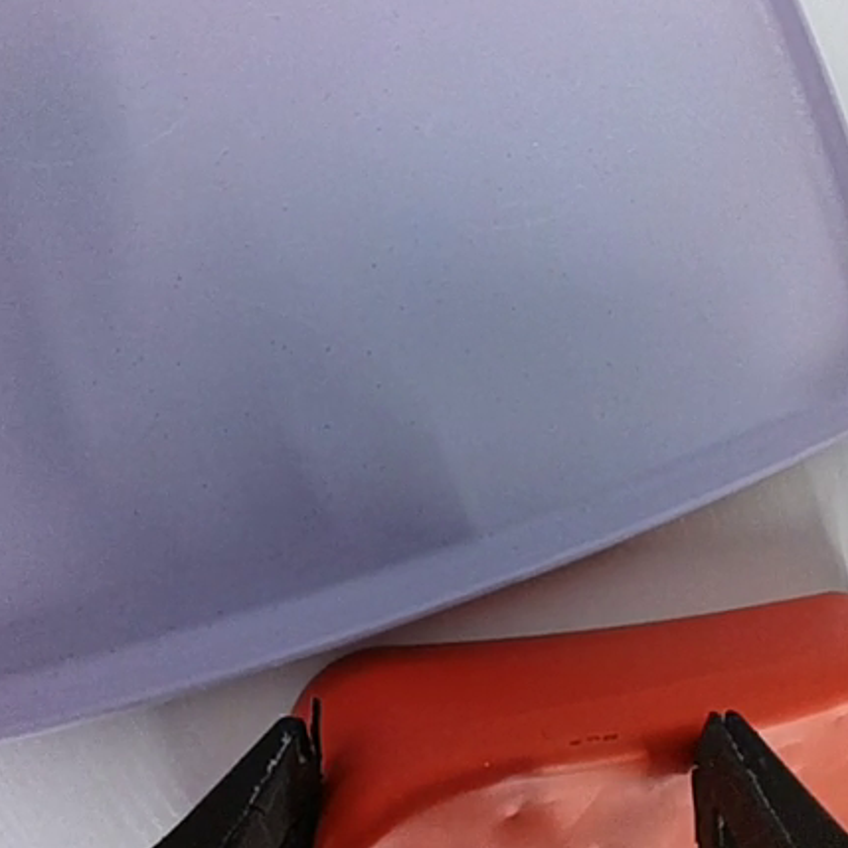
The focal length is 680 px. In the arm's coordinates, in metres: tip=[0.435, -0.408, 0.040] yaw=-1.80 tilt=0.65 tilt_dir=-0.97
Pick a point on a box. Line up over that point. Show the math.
Box: at (647, 740)
Going straight down, the gripper lands at: (507, 758)
Error right in the picture ≈ 0.016 m
Error up in the picture ≈ 0.005 m
Picture right, in the arm's axes = (cos(yaw), sin(yaw)) = (cos(-1.80), sin(-1.80)) = (-0.227, -0.974)
Picture up, in the arm's axes = (-sin(yaw), cos(yaw)) = (0.974, -0.227)
Move = error right · picture right + error up · picture up = 0.016 · (-0.227, -0.974) + 0.005 · (0.974, -0.227) = (0.001, -0.017) m
Target = tip + move = (0.435, -0.408) + (0.001, -0.017) = (0.436, -0.425) m
Length of the move = √(0.001² + (-0.017)²) = 0.017 m
Lined up already (within 0.02 m)? 0.017 < 0.02, so yes
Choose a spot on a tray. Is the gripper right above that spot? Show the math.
Tray: at (392, 244)
Going straight down, the gripper lands at: (507, 758)
Error right in the picture ≈ -0.006 m
Error up in the picture ≈ 0.085 m
Picture right, in the arm's axes = (cos(yaw), sin(yaw)) = (cos(-1.80), sin(-1.80)) = (-0.227, -0.974)
Picture up, in the arm's axes = (-sin(yaw), cos(yaw)) = (0.974, -0.227)
Move = error right · picture right + error up · picture up = -0.006 · (-0.227, -0.974) + 0.085 · (0.974, -0.227) = (0.084, -0.013) m
Target = tip + move = (0.435, -0.408) + (0.084, -0.013) = (0.519, -0.421) m
Length of the move = √(0.084² + (-0.013)²) = 0.085 m
Lined up (within 0.02 m)? 0.085 ≥ 0.02, so no
